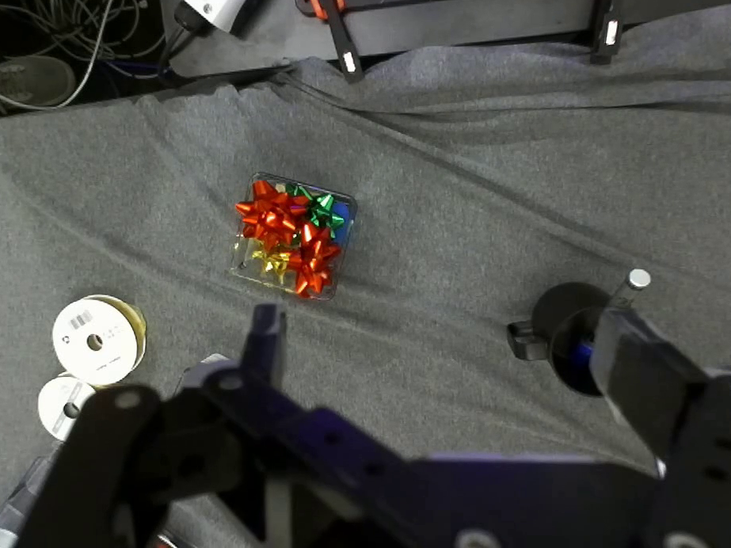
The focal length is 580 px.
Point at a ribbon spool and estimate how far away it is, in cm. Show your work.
Location: (99, 331)
Edges: (56, 318), (141, 360)
Size in the image = √((141 - 56)² + (360 - 318)²) = 95 px
Physical size ≈ 11.3 cm
Distance from the camera = focal length × physical size / size in the image = 580 × 11.3 / 95 = 69.0 cm
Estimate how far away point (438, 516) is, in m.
0.073
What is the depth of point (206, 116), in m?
0.626
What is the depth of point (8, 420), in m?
0.736
